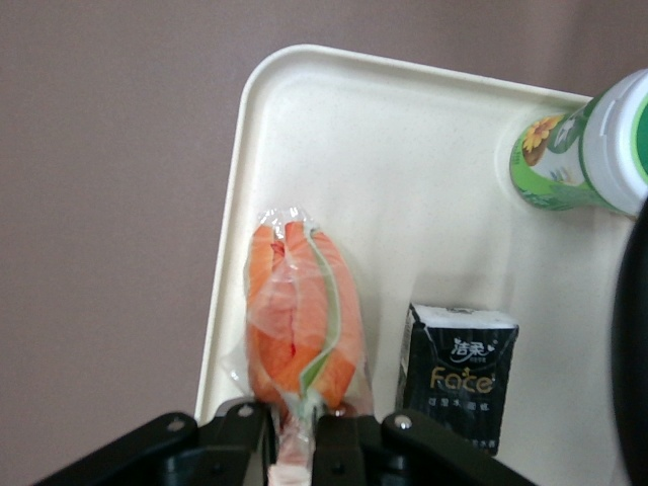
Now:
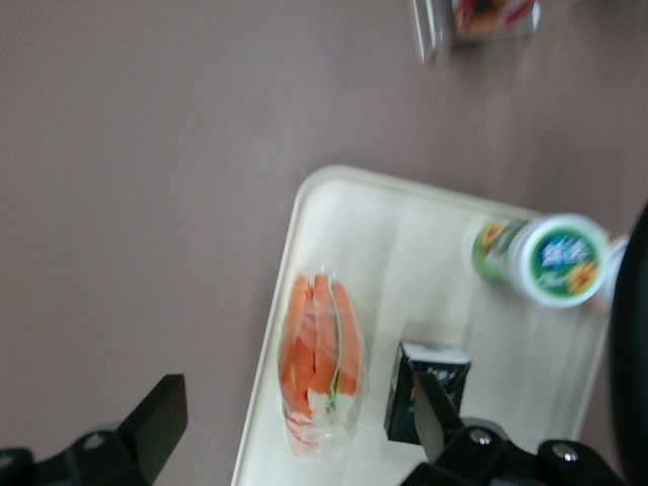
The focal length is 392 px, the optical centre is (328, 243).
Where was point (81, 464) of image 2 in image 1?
on the gripper
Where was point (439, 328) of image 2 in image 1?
[467, 280]
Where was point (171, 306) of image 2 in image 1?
[79, 270]
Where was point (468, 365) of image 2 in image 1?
[514, 330]
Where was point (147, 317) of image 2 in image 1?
[47, 288]
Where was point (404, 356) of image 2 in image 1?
[418, 323]
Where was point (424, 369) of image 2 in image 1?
[449, 340]
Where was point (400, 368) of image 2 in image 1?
[412, 340]
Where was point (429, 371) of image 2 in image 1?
[457, 343]
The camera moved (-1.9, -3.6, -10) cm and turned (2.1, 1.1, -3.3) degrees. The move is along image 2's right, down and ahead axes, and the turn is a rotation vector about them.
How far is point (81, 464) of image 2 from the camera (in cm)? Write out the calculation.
Same point in image 1: it moves with the camera, so can't triangulate
Depth by eye ~ 8.9 cm
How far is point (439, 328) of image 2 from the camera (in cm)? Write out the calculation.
Same point in image 1: (467, 280)
Lens distortion: small
Without the rotation = (467, 280) rotated by (-2.1, -1.1, 3.3) degrees = (456, 302)
Disparity in y = 302 - 328 = -26 px
Pixels from centre = 302 - 243 = 59 px
Depth = (focal length * move down - pixels from centre * move ahead) / disparity = (392 * (-3.6) - 59 * (-10)) / (-26) = (-1411.2 - (-590)) / (-26) = -821.2 / (-26) = 31.6 cm
